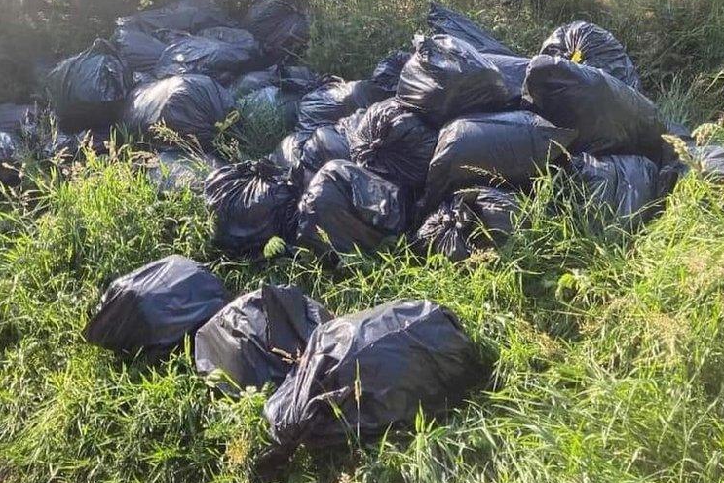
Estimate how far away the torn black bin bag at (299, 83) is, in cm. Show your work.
Endpoints: (278, 81), (320, 81)
Actual size ~ 24.4 cm
Size in pixels = 320 - 278 = 42 px
Focal length ~ 750 px
Distance from the camera = focal length * actual size / size in pixels = 750 * 24.4 / 42 = 435.7 cm
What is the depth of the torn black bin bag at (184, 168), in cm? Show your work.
Endpoints: (144, 164), (224, 164)
Actual size ~ 37.0 cm
Size in pixels = 224 - 144 = 80 px
Distance from the camera = focal length * actual size / size in pixels = 750 * 37.0 / 80 = 346.9 cm
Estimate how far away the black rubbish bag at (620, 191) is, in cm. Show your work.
Endpoints: (572, 178), (659, 178)
Actual size ~ 34.0 cm
Size in pixels = 659 - 572 = 87 px
Distance from the camera = focal length * actual size / size in pixels = 750 * 34.0 / 87 = 293.1 cm
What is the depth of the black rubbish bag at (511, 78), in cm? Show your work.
Endpoints: (488, 53), (516, 106)
Actual size ~ 28.7 cm
Size in pixels = sqrt((516 - 488)**2 + (106 - 53)**2) = 60 px
Distance from the camera = focal length * actual size / size in pixels = 750 * 28.7 / 60 = 358.8 cm
